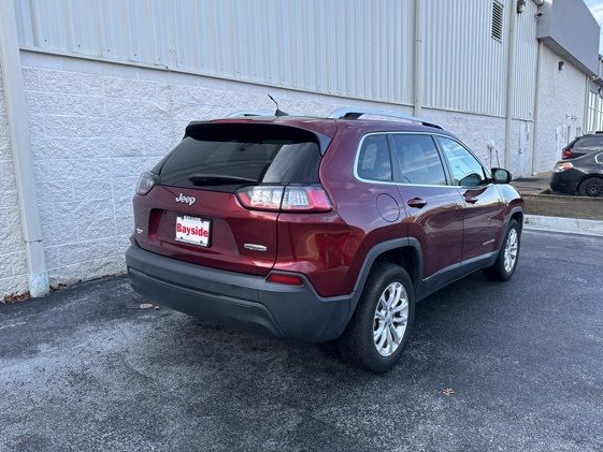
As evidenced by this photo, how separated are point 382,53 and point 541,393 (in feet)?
25.9

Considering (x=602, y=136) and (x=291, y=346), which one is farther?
(x=602, y=136)

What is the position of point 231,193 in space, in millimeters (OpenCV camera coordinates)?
(-424, -196, 2981)

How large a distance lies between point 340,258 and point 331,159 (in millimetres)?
622

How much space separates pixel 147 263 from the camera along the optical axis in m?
3.37

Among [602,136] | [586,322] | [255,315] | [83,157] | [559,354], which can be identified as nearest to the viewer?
[255,315]

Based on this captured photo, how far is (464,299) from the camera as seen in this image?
506 cm

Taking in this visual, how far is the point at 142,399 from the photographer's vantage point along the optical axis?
10.2 ft

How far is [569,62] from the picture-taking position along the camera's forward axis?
929 inches

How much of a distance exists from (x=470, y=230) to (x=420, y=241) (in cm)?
104

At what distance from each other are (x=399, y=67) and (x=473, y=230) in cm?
671

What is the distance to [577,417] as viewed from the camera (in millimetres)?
2888

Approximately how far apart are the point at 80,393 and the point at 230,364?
99 cm

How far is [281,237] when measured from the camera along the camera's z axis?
282 cm

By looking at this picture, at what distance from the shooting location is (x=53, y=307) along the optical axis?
475cm

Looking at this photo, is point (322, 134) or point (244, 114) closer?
point (322, 134)

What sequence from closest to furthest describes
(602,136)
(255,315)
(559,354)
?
(255,315) → (559,354) → (602,136)

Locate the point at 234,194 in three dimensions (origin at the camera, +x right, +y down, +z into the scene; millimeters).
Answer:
(-402, -188, 2965)

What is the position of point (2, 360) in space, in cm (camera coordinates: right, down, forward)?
(-222, 100, 370)

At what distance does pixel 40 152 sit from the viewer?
500 cm

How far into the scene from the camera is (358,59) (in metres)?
8.97

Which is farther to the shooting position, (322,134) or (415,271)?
(415,271)

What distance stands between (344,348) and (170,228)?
1.42 metres
